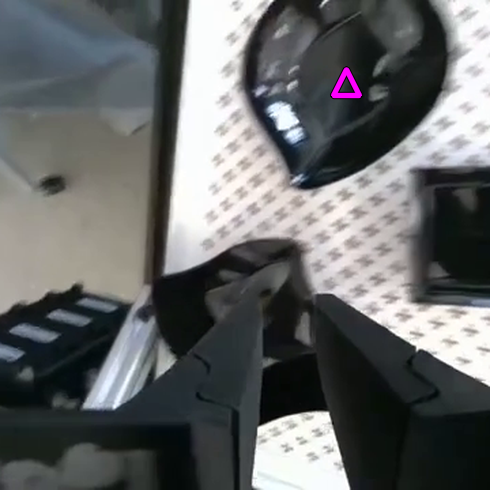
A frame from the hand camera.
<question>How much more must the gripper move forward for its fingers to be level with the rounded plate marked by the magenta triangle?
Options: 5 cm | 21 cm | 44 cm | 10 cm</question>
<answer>10 cm</answer>
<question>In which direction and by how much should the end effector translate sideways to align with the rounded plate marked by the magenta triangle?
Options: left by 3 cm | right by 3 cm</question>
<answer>right by 3 cm</answer>
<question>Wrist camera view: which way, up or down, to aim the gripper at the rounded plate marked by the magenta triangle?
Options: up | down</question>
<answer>up</answer>
